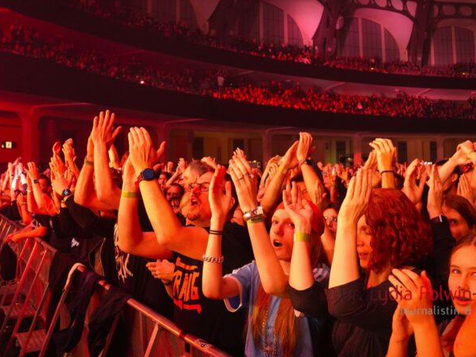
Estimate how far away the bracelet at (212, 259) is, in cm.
144.0
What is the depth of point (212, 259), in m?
1.432
